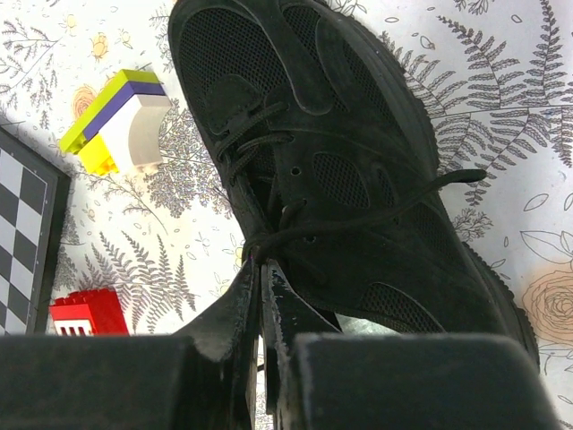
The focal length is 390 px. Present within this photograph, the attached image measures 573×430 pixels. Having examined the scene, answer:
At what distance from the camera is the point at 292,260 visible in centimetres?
15.4

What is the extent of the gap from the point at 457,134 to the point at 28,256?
0.40 m

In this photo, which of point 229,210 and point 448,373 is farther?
point 229,210

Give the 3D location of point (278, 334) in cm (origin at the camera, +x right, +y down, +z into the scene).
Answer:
(-0.2, 2.4, 7.8)

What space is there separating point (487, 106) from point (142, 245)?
27.4 centimetres

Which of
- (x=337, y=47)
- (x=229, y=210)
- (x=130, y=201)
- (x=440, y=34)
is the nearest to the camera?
(x=337, y=47)

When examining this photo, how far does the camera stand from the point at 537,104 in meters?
0.19

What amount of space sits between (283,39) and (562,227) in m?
0.17

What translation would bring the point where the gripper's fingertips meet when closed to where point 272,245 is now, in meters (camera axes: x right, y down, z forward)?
(0.004, -0.008, 0.002)

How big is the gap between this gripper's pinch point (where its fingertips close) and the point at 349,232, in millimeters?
38

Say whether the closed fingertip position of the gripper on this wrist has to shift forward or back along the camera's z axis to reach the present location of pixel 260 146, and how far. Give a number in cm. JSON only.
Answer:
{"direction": "forward", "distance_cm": 2.4}

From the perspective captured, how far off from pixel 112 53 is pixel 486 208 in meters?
0.29

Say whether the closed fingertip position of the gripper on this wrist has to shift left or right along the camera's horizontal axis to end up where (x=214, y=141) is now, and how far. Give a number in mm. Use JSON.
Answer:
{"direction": "left", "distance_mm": 26}

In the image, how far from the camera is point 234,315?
89 mm

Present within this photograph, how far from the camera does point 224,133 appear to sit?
184 millimetres

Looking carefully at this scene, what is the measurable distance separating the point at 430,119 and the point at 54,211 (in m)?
0.33

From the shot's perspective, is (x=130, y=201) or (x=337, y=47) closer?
(x=337, y=47)

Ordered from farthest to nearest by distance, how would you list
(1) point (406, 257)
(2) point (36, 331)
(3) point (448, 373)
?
(2) point (36, 331), (1) point (406, 257), (3) point (448, 373)

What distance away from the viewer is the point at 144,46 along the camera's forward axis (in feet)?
0.93

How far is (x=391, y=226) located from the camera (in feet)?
0.52

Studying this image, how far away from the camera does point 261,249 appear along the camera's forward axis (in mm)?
151

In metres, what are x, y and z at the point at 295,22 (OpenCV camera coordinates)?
(0.004, -0.088, 0.178)

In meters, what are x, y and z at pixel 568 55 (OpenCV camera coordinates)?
(0.129, -0.073, 0.185)

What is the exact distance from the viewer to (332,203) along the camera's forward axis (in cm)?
16.1

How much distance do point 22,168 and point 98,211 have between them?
3.37 inches

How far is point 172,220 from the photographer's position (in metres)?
0.31

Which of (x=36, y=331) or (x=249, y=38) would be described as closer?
(x=249, y=38)
